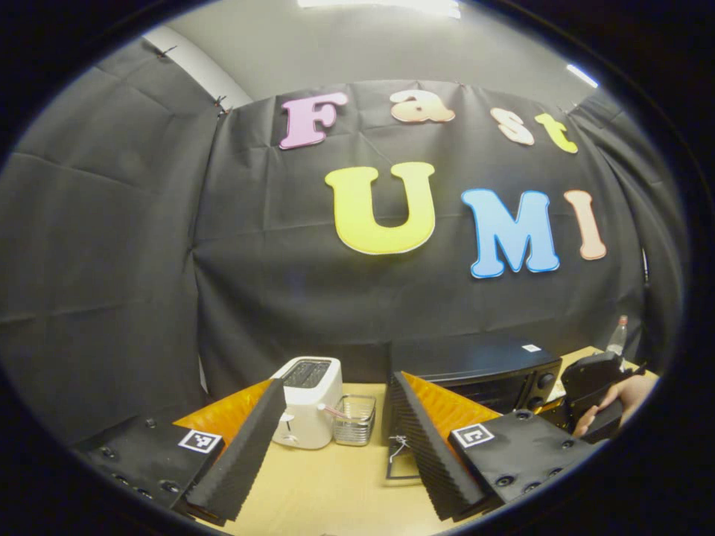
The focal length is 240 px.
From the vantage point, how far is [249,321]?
29.15 inches

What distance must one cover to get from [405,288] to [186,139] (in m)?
1.134

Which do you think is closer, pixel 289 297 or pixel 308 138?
pixel 289 297

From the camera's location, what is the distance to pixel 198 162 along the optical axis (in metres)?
0.764

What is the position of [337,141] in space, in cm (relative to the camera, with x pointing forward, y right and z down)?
(79.1, -6.4, -55.2)

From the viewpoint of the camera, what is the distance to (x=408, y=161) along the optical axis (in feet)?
2.431

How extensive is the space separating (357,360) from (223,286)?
1.761ft

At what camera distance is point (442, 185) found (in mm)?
715

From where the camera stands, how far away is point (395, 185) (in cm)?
73.5

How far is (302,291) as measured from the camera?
0.727 metres

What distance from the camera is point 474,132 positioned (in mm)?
718

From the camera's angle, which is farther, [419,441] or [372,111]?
[372,111]

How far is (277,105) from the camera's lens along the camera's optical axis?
2.840 ft

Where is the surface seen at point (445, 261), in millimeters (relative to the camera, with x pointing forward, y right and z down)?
(687, 268, -22)

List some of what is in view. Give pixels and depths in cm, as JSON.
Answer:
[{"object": "oven", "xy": [475, 368], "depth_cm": 36.1}]

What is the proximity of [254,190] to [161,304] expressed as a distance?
562 millimetres

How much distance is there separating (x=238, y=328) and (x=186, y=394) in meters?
0.347

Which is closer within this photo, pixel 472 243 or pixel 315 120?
pixel 472 243
